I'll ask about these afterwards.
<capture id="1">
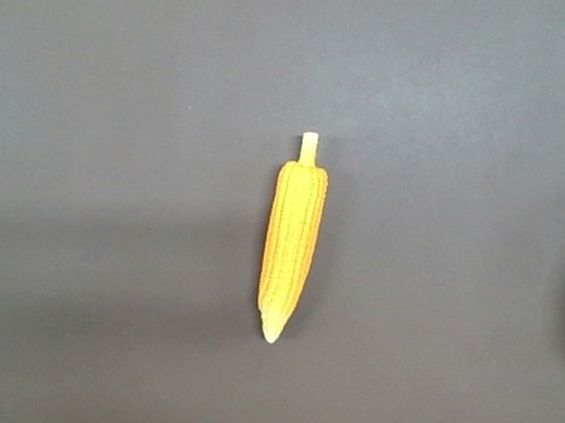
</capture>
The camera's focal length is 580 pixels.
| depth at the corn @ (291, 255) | 544 millimetres. |
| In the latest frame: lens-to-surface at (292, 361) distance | 598 millimetres. |
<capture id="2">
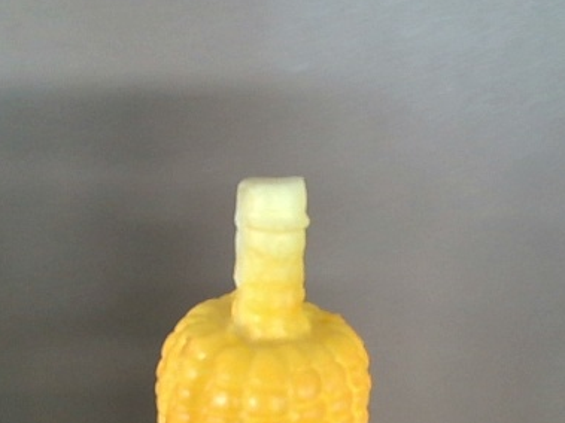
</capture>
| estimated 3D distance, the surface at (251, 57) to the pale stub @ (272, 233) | 155 millimetres. |
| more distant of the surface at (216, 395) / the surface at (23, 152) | The surface at (23, 152). |
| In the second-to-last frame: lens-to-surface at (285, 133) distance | 572 millimetres. |
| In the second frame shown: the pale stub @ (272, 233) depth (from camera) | 123 millimetres. |
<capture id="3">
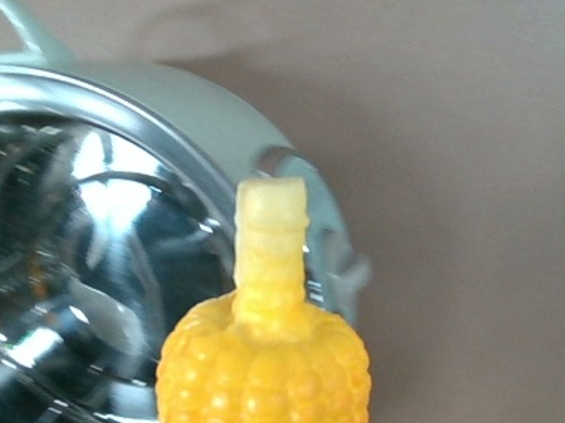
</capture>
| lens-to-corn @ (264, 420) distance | 110 millimetres. |
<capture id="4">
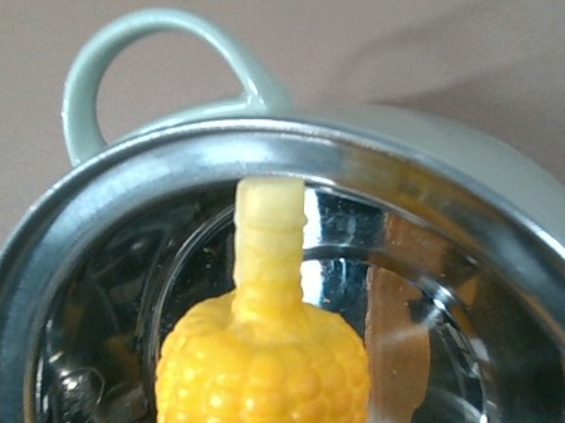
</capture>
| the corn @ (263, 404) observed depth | 109 millimetres. |
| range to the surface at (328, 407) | 113 millimetres. |
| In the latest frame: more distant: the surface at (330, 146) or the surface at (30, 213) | The surface at (30, 213). |
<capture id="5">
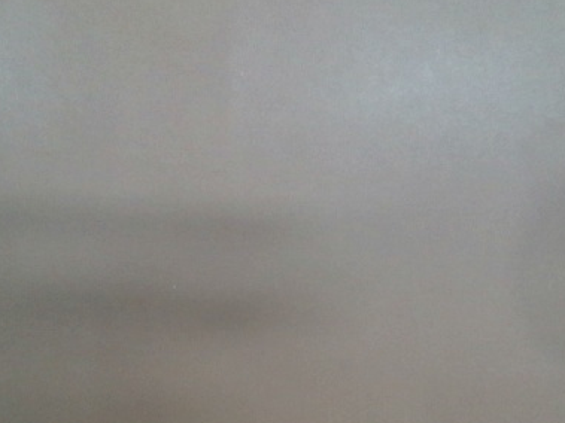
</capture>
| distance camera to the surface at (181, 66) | 608 millimetres. |
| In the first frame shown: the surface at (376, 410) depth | 601 millimetres. |
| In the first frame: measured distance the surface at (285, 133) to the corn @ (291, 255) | 121 millimetres. |
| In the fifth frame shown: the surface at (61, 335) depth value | 660 millimetres. |
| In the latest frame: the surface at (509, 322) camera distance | 619 millimetres. |
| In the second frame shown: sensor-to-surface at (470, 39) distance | 254 millimetres. |
